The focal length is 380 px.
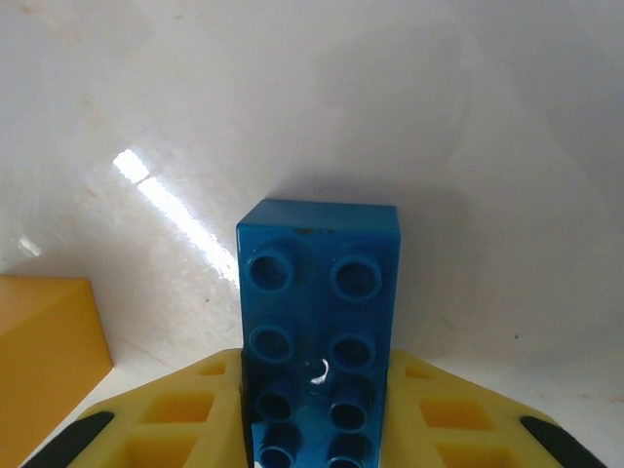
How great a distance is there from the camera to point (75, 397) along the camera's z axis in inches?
4.09

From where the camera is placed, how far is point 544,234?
0.082 metres

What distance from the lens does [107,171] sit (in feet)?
0.311

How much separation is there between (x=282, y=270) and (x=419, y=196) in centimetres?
3.4

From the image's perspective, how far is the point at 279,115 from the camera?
0.083m

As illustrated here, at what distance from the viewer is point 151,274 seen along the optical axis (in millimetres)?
104

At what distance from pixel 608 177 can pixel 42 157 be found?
0.427 ft

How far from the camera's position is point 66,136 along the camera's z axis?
3.67 inches

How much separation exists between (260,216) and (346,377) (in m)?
0.038

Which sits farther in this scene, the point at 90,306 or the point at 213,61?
the point at 90,306

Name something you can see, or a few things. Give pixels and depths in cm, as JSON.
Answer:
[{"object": "blue eight-stud brick", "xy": [317, 293], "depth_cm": 7.5}, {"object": "orange block", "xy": [44, 362], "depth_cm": 9.4}]

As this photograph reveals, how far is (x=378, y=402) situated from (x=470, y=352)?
0.102ft

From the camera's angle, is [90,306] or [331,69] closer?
[331,69]

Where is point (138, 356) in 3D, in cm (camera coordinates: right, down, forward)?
(-5.2, 3.7, 11.5)

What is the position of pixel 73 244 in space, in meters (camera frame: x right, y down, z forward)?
(-0.065, 0.003, 0.105)

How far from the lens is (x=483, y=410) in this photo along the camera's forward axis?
6.5 cm

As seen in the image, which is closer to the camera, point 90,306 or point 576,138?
point 576,138

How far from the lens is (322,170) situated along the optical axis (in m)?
0.086
